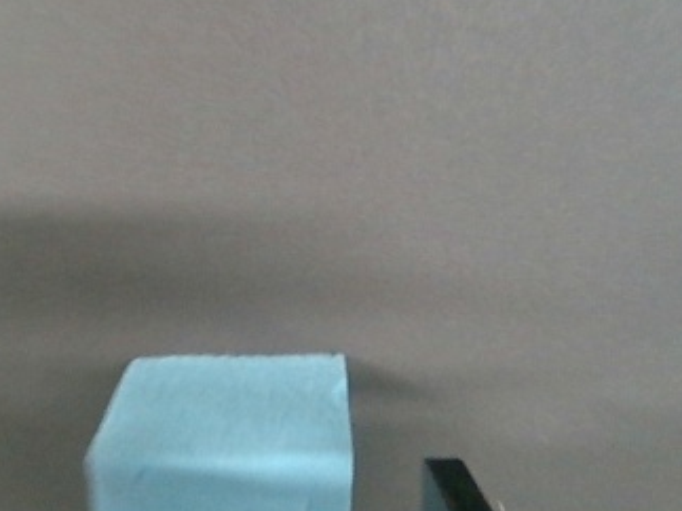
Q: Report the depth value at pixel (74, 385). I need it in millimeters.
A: 227 millimeters.
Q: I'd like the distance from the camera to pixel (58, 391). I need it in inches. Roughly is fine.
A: 9 inches.
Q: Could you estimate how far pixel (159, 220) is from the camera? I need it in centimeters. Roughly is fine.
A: 22 centimeters.
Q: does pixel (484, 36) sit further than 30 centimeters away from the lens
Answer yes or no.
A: No.
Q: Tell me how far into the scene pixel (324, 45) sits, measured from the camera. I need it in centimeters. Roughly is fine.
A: 21 centimeters.
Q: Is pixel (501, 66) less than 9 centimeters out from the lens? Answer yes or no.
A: No.
